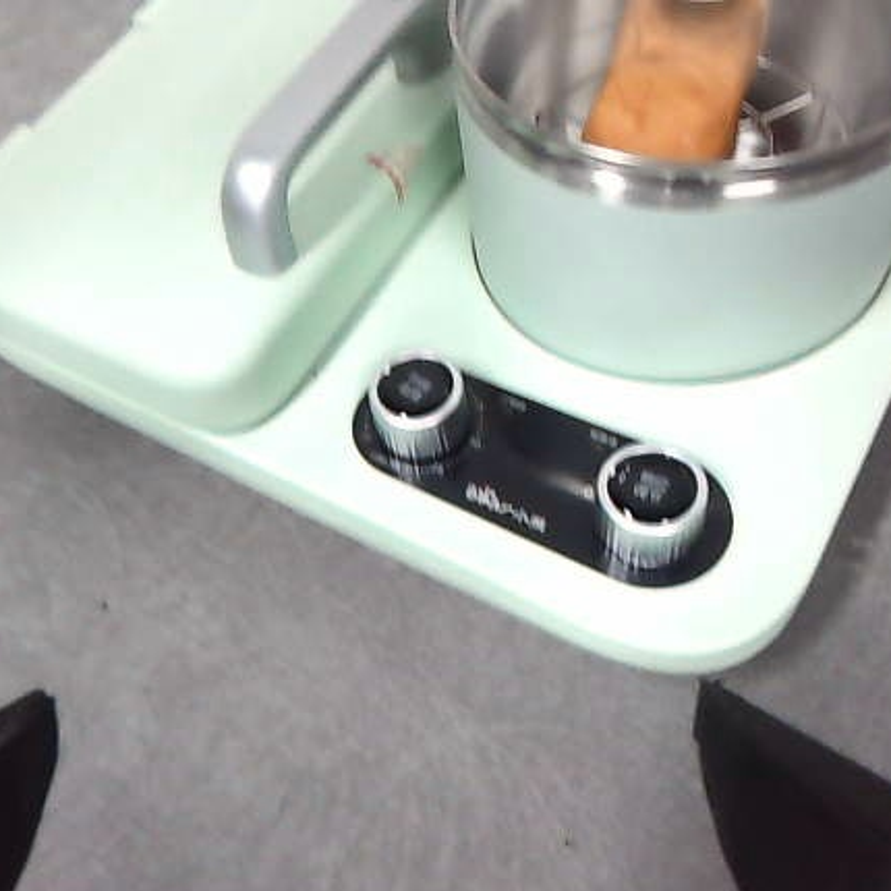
**Reading the image from its top edge downward, does the potato at pixel (670, 83) come after the steamer at pixel (691, 257)?**
no

**Would the potato at pixel (670, 83) appear on the left or right if this photo were shown mirrored?**
left

